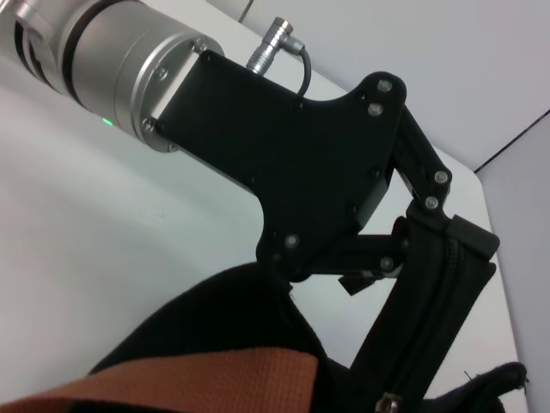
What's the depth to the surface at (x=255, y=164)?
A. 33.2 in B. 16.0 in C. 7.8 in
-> C
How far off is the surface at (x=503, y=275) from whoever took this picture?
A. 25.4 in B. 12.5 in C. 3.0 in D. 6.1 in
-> A
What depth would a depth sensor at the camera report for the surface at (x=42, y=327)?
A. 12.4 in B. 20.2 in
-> A
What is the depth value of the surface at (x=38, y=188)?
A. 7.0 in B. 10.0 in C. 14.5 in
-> C
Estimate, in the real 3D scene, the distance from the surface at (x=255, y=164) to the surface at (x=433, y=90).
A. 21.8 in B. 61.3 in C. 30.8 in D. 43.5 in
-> A
